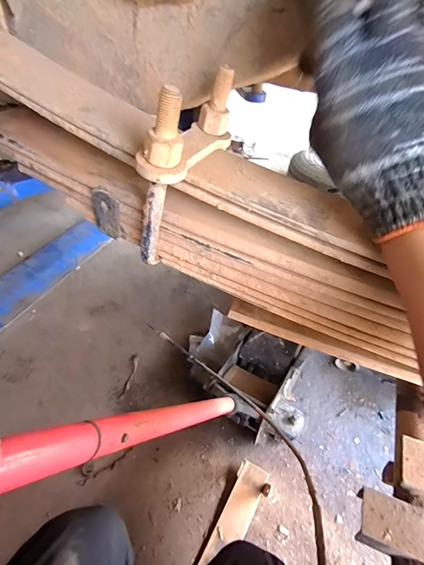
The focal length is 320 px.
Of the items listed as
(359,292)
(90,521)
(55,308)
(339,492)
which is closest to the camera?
(359,292)

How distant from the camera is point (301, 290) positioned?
25.4cm

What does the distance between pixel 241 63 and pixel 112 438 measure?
352mm

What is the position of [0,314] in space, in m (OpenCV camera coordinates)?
(-0.733, 0.109, 1.101)

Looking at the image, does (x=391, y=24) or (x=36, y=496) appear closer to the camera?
(x=391, y=24)

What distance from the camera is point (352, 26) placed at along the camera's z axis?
6.27 inches

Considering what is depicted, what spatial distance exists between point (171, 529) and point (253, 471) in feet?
0.738

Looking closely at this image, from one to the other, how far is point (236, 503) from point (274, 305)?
0.676 m

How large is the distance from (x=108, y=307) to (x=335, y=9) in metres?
1.155

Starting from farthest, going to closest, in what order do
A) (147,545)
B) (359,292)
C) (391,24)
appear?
(147,545) > (359,292) > (391,24)

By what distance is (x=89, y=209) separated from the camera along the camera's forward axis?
0.300m

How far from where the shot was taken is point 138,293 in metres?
1.258

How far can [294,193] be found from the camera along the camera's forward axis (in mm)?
250

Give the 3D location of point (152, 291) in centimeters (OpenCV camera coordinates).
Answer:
(-24.0, 3.7, 127.4)

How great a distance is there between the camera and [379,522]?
44.3 centimetres

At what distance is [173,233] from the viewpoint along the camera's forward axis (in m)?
0.271

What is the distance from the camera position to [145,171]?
21.6cm

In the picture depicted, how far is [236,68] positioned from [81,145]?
0.507 ft

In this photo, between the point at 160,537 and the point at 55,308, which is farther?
the point at 55,308

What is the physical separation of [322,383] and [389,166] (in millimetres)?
960

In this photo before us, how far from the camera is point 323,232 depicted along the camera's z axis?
0.221 meters

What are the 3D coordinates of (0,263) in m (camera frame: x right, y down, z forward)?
(-0.862, -0.078, 1.297)

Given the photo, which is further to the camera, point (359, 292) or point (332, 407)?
point (332, 407)
